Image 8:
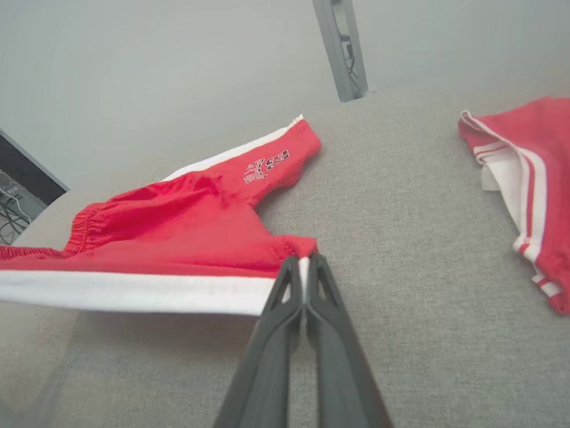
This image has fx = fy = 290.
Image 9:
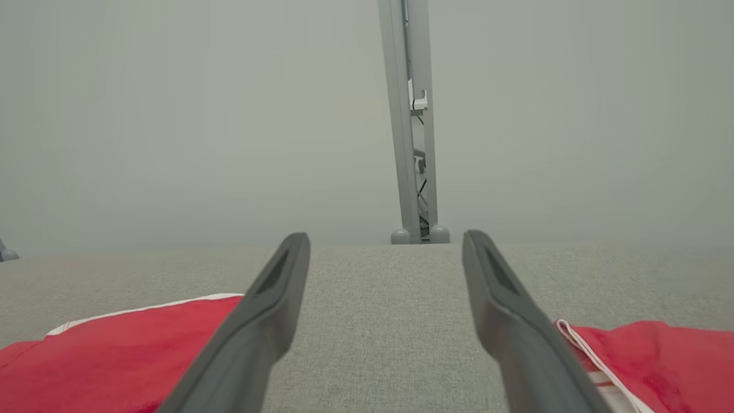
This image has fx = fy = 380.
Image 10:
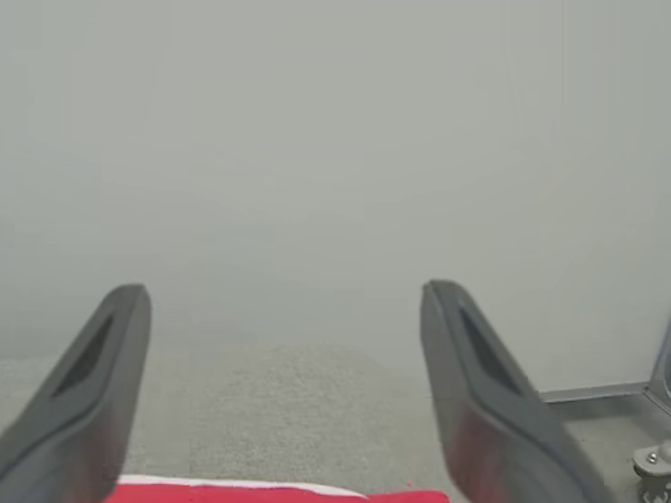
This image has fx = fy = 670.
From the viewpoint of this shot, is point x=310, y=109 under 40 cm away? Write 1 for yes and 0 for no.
0
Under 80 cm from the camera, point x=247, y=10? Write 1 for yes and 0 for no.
1
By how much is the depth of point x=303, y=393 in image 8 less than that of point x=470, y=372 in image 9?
8.8 cm
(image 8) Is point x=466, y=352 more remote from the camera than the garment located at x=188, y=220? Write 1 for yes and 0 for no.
0
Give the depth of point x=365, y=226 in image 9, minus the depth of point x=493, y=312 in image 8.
60.3 cm
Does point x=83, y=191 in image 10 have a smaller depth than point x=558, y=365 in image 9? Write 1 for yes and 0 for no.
0
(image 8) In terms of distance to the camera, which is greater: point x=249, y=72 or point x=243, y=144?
point x=249, y=72
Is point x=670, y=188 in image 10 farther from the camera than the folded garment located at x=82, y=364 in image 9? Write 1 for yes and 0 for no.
1
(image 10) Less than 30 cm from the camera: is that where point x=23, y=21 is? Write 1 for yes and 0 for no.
0
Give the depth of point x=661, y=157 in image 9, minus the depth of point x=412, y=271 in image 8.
41.5 cm
